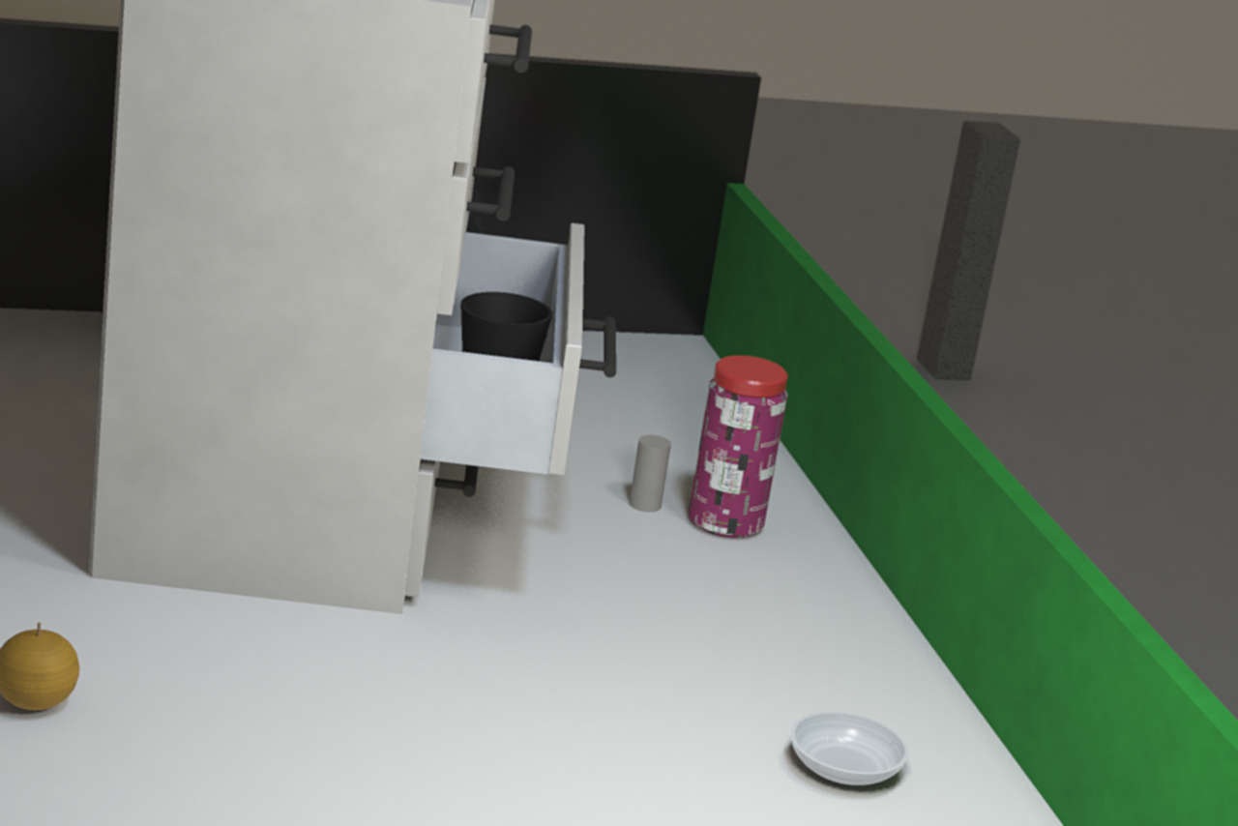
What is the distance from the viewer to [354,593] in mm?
1901

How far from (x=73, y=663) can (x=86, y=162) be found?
0.815 m

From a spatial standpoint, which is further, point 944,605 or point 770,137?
point 770,137

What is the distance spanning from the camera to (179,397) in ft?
6.020

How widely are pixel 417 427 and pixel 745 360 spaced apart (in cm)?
38.7

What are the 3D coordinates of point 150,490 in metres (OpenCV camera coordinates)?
(-0.371, 0.062, 1.865)

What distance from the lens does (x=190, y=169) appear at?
1.765 m

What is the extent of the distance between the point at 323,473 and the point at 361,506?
0.133 feet

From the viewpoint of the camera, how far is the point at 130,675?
1761mm

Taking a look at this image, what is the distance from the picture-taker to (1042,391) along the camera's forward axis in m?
4.810

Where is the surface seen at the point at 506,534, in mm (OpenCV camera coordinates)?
(-99, 107, 2073)

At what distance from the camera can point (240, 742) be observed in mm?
1695

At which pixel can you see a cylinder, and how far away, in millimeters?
(650, 473), 2142 millimeters

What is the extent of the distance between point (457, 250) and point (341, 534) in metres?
0.254

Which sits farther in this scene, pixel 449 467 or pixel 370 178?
pixel 449 467

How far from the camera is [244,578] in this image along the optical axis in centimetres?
189.6

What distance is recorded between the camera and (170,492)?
186.6 cm

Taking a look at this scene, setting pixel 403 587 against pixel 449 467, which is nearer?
pixel 403 587
